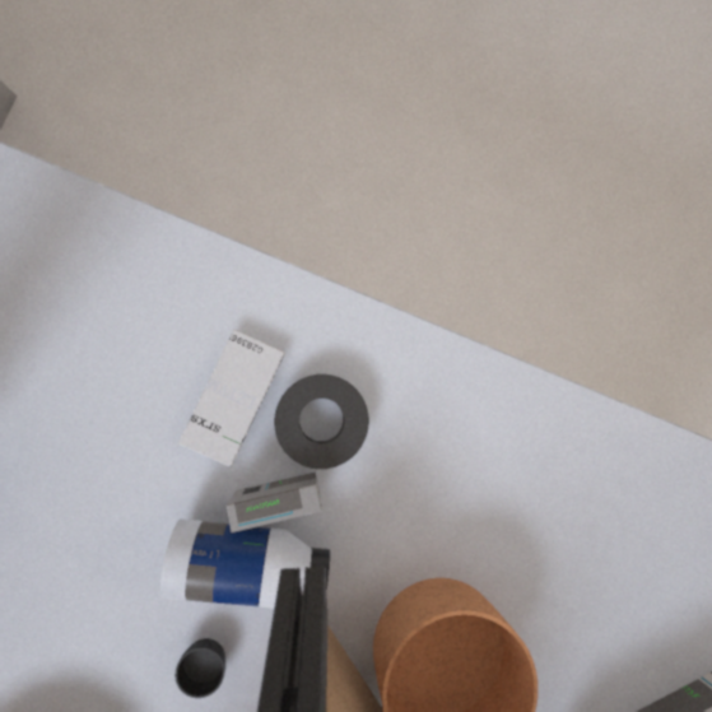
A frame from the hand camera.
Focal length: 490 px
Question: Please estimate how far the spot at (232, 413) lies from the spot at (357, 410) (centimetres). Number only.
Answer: 8.8

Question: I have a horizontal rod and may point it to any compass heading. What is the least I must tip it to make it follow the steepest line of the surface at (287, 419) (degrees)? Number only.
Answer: 0

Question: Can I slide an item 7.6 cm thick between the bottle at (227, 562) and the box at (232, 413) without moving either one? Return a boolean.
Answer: false

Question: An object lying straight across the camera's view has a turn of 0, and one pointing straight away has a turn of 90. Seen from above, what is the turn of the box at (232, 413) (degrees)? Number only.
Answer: 65

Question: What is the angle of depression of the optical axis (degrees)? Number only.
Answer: 84

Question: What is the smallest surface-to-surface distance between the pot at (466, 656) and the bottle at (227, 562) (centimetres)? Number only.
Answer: 5.0

